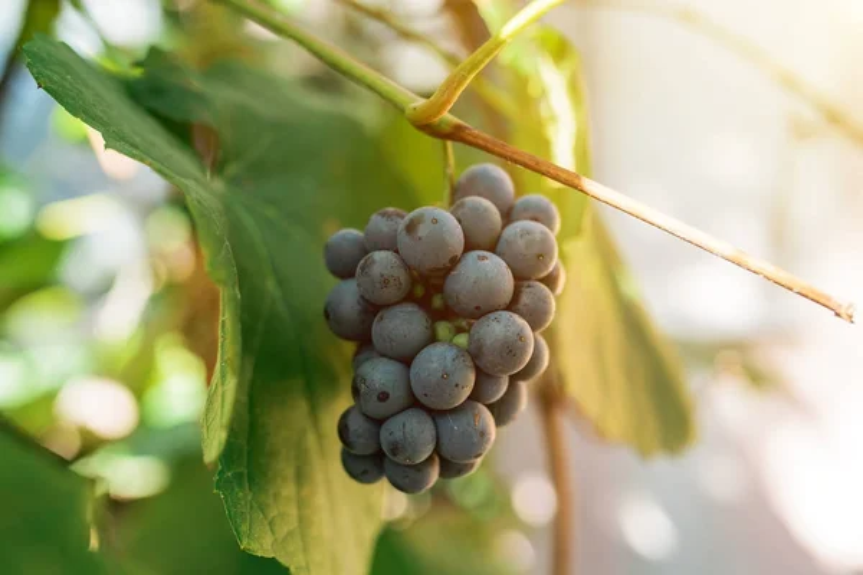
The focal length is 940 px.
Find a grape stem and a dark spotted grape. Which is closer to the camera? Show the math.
Grape stem: at (449, 171), depth: about 23.3 cm
Dark spotted grape: at (478, 285), depth: about 20.6 cm
Depths: 20.6 < 23.3
Closer to the camera: dark spotted grape
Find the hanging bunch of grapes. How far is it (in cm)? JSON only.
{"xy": [442, 328], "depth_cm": 21.6}
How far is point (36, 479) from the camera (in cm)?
17.6
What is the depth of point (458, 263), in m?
0.211
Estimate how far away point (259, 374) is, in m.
0.237
